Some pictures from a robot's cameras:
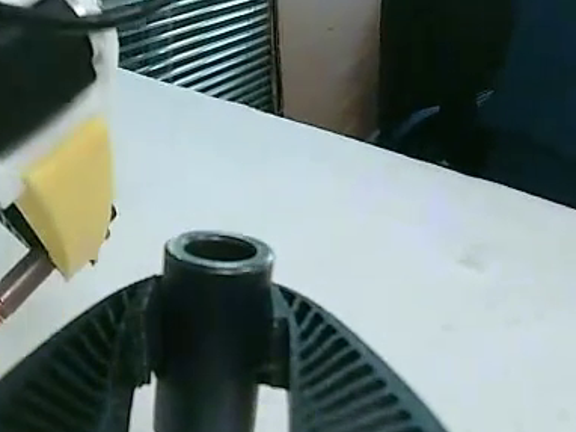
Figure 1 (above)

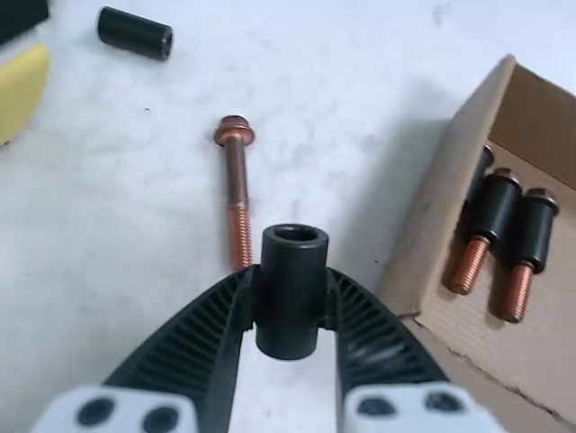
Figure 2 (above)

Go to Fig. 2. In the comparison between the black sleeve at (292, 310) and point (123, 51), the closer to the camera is the black sleeve at (292, 310).
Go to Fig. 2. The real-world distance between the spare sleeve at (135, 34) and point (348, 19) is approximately 13.5 cm.
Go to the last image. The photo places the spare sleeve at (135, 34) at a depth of 20.1 cm.
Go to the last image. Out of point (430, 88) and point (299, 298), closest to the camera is point (299, 298).
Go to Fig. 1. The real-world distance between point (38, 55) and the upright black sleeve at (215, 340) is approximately 7.0 cm.
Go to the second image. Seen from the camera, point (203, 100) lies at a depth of 21.1 cm.
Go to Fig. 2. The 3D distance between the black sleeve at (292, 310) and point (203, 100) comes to 13.5 cm.
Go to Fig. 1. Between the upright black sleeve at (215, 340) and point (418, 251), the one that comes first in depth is the upright black sleeve at (215, 340).
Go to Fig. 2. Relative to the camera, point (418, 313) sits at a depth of 13.7 cm.
